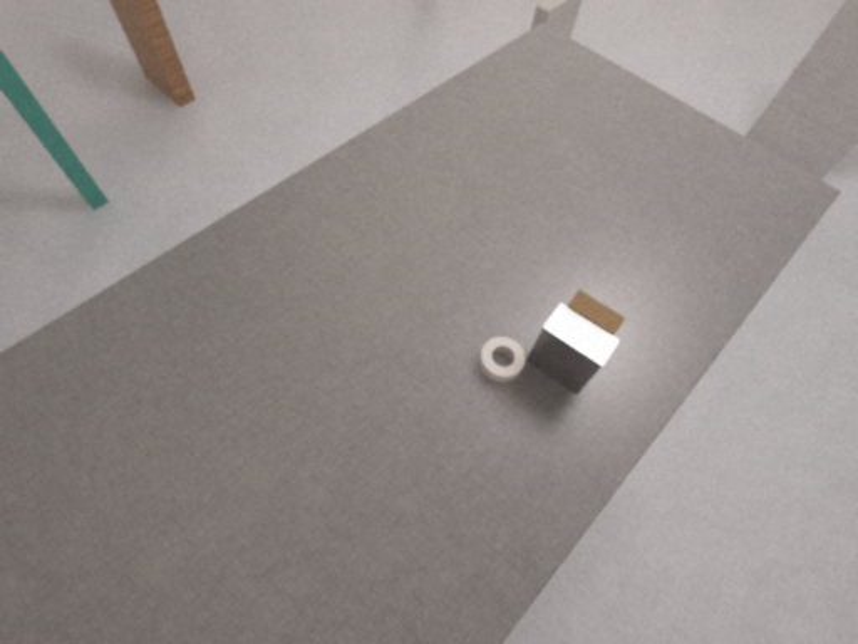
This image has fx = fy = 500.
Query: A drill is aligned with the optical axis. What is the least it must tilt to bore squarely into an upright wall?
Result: roughly 60 degrees
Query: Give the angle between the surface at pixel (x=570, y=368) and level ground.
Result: roughly 90 degrees
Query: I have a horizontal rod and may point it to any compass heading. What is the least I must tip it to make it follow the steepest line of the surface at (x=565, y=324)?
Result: roughly 0 degrees
